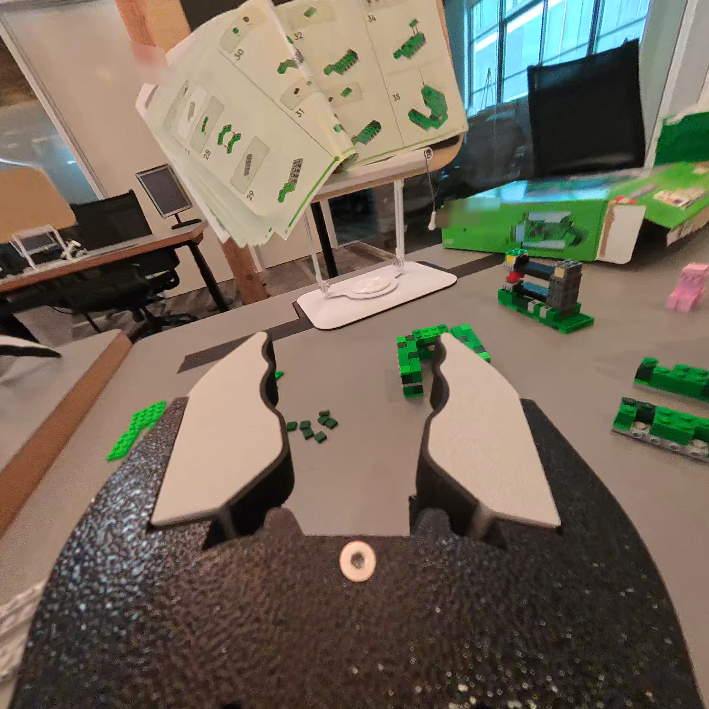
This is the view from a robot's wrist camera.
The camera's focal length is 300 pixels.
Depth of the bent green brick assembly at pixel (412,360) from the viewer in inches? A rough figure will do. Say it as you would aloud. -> ten inches
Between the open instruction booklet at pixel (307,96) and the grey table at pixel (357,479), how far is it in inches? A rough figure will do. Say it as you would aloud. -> fourteen inches
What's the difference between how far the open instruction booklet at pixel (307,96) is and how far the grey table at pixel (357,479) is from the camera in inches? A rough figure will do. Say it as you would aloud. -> four inches
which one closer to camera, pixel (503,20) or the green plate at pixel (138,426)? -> the green plate at pixel (138,426)
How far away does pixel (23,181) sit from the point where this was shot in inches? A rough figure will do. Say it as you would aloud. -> forty-eight inches
